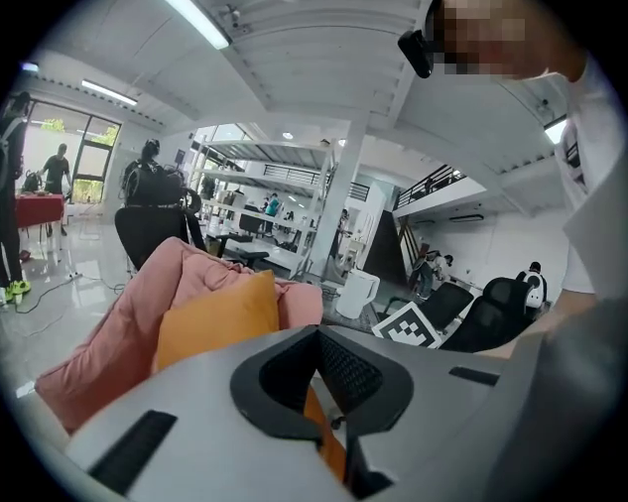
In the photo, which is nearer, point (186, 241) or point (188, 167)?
point (186, 241)

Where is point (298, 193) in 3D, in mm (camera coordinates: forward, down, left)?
(1980, -785, 218)

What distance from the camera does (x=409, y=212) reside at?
4.96 m

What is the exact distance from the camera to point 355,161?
5.820 feet

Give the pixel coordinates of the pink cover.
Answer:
[127,322]

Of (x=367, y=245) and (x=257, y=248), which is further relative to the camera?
(x=367, y=245)

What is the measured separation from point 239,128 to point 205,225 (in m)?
6.75

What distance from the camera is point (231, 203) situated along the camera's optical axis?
5.720 feet

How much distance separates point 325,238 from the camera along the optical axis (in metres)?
1.97

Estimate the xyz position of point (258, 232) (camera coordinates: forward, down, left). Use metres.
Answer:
(2.489, -0.317, 0.958)

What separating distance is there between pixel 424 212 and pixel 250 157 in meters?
5.25

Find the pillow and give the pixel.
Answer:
(211, 314)

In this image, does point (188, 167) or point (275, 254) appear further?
point (188, 167)

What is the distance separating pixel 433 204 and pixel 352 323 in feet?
14.47

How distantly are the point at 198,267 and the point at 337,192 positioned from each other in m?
1.80

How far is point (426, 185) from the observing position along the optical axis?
14.323 ft

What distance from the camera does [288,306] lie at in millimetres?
428

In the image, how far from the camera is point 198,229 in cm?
77.4

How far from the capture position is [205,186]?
3.86 meters
